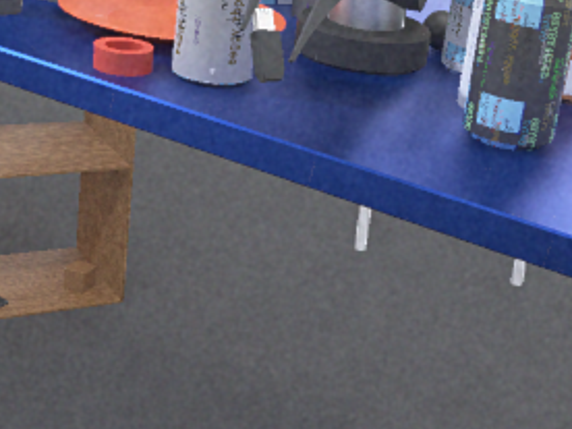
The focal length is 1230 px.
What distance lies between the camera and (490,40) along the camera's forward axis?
94.0cm

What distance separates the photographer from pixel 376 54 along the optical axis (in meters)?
1.10

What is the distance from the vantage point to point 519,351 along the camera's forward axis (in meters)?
2.53

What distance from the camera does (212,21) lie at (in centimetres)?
99.4

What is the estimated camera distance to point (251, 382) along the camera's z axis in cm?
230.8

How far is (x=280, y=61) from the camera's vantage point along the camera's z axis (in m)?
0.80

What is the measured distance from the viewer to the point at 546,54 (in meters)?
0.93
